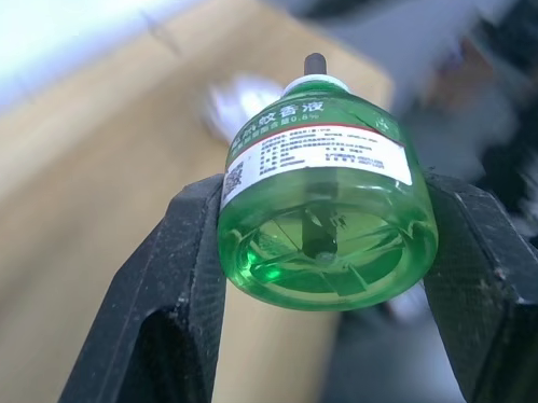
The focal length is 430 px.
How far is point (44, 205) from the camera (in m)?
0.277
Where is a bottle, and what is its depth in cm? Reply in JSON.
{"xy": [320, 196], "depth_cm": 6.8}
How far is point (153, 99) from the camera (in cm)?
38.5
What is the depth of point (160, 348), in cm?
6.0
